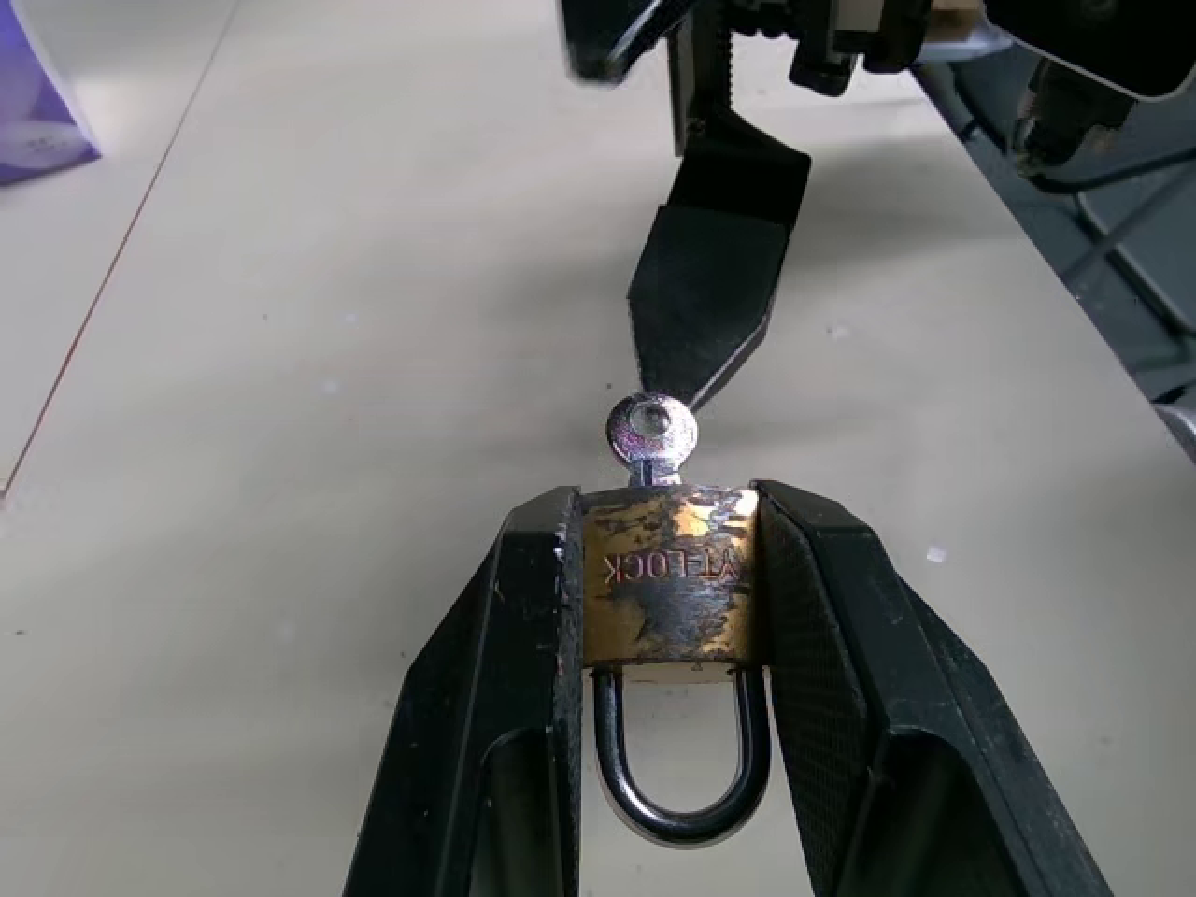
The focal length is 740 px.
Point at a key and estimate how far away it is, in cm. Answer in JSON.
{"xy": [653, 432], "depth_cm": 10.4}
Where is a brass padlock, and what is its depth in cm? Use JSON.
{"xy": [671, 597], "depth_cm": 8.6}
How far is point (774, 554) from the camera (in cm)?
8.5
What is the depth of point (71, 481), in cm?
23.7
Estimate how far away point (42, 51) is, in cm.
33.1
